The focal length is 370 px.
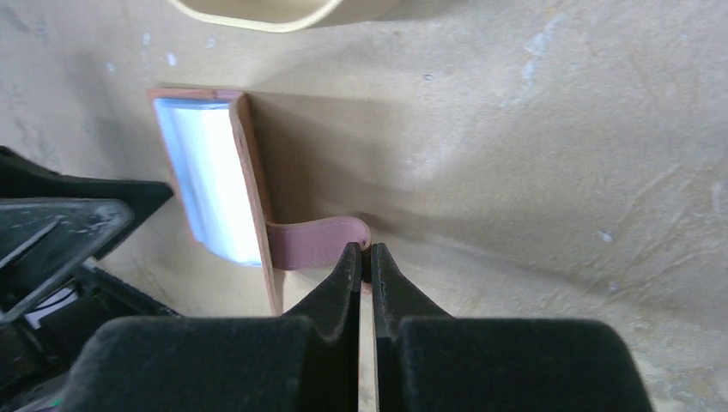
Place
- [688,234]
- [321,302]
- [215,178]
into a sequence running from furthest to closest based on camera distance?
[215,178], [688,234], [321,302]

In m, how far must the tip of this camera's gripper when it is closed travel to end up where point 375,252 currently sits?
0.02

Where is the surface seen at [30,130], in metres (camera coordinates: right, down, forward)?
(-0.340, -0.081, 0.367)

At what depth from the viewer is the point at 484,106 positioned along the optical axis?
124mm

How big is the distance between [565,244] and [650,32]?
0.219 feet

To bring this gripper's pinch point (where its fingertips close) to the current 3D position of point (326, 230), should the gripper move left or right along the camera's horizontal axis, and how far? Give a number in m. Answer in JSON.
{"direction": "left", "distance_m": 0.019}

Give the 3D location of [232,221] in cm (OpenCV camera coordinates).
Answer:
(-7.3, 0.5, 19.5)

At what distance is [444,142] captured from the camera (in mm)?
137

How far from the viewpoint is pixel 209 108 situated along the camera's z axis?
179 mm

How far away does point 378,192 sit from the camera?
0.536 ft

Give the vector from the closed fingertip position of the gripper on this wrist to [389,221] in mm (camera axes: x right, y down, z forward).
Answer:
(10, -11, 17)

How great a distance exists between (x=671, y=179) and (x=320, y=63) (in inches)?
4.99

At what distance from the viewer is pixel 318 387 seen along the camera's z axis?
0.04m

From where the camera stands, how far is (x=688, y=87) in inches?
3.72

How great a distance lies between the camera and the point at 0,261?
0.622 ft

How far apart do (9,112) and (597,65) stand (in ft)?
1.69

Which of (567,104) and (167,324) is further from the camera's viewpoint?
(567,104)

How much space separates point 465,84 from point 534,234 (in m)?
0.06

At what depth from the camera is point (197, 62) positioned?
19.2 centimetres

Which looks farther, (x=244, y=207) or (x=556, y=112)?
(x=244, y=207)

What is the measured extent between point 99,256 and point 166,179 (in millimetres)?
81

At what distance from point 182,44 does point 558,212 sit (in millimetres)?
195

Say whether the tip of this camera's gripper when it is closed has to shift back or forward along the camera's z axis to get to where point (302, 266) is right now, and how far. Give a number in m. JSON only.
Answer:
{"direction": "forward", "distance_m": 0.032}

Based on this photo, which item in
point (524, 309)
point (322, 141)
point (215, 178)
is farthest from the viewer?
point (215, 178)

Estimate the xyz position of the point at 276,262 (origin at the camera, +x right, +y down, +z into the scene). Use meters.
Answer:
(-0.046, 0.024, 0.183)

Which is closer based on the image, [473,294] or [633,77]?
[633,77]

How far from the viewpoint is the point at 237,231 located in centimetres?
19.4
